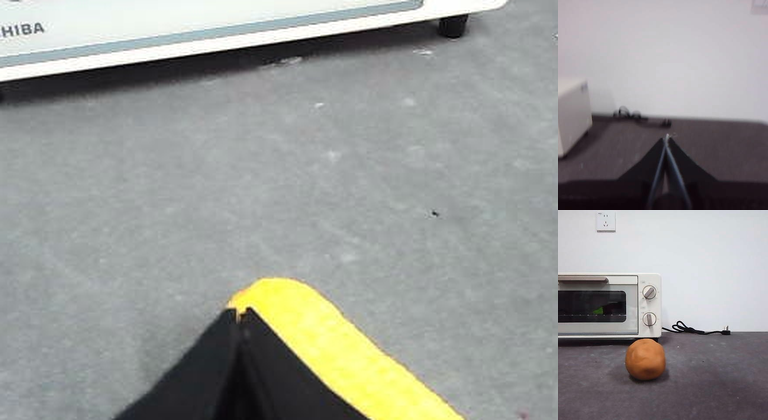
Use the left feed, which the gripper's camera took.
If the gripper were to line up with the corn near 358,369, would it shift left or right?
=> I'd say right.
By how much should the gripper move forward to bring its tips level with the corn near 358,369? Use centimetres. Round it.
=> Approximately 5 centimetres.
